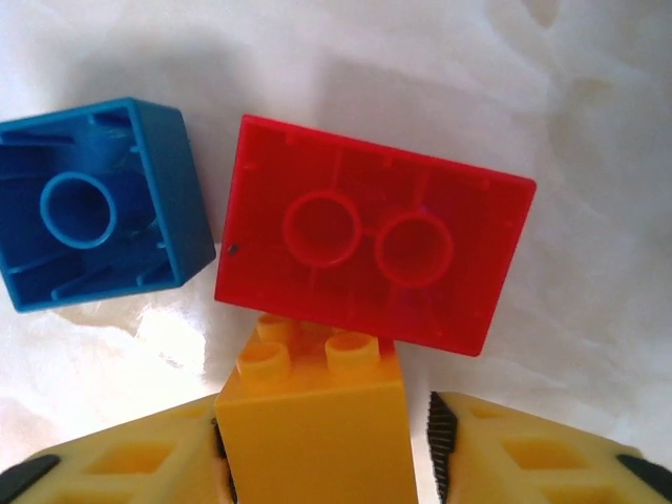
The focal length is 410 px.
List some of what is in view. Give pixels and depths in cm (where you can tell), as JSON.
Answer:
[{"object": "red brick", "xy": [373, 247], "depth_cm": 7.1}, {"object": "upright orange brick", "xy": [315, 462], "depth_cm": 6.9}, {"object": "blue brick", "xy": [100, 200]}]

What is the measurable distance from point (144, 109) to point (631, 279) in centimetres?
10.5

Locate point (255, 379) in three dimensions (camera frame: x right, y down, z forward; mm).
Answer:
(-14, 21, 71)

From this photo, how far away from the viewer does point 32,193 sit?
0.250 feet

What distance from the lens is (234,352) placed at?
100 millimetres

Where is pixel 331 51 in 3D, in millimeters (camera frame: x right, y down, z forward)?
(-1, -41, 82)

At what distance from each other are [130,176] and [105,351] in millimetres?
48

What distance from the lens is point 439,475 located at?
88 mm

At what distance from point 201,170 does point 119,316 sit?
0.041 metres

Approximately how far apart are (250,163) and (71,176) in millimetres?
30

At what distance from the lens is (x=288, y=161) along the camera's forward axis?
0.220 feet

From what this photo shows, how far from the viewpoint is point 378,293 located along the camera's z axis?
7.3 cm

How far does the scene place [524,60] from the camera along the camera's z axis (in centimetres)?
8.2

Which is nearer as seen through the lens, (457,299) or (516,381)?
(457,299)

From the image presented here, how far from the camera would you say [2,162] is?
7.0 centimetres

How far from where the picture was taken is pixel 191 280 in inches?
3.78
